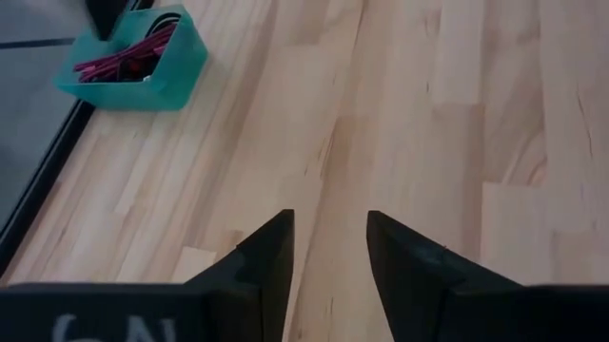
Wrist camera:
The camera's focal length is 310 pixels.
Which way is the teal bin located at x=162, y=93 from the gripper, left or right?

Left.

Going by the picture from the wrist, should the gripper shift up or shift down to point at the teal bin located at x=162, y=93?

Up, toward the teal bin located at x=162, y=93.

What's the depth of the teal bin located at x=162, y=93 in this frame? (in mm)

The camera is 382 millimetres from the teal bin located at x=162, y=93.

